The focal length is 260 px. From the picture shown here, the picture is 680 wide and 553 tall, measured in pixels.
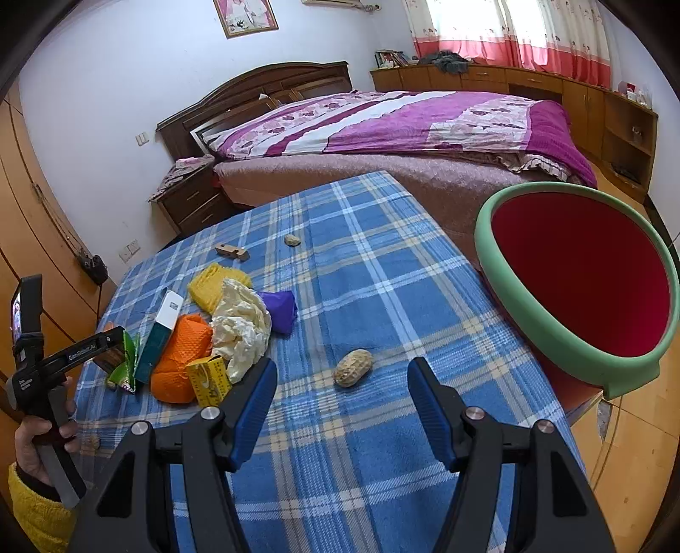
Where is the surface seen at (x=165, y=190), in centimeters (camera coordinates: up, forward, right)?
(68.7, 131.9, -114.6)

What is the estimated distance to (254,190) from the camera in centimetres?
127.7

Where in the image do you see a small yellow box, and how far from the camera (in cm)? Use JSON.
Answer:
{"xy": [208, 381], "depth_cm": 15.8}

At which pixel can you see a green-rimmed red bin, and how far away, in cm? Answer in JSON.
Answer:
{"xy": [487, 251], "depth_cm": 18.0}

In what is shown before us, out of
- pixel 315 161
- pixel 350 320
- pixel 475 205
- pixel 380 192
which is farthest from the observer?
pixel 315 161

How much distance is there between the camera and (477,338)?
165 mm

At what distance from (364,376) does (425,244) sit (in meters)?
0.146

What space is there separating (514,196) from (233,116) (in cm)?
213.0

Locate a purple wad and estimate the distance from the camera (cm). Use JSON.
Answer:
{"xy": [278, 310], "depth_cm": 20.5}

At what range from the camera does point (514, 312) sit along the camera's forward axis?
15.2cm

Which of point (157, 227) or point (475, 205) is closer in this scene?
point (475, 205)

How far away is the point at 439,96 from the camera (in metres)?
1.312

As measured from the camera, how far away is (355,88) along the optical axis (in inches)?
93.73

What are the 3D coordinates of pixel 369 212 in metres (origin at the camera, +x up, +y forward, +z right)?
(0.103, 0.313, 0.035)

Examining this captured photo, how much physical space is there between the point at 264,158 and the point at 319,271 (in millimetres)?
1180

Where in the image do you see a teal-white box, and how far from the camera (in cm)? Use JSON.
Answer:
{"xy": [161, 336], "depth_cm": 18.0}

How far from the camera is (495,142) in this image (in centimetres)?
48.8

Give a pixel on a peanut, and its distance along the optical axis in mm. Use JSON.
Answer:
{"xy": [353, 366], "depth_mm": 163}

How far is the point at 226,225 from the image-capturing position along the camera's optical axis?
406 millimetres

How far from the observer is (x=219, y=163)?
1467 millimetres

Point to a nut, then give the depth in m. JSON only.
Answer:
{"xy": [292, 240], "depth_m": 0.300}

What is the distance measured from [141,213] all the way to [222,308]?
1.951m
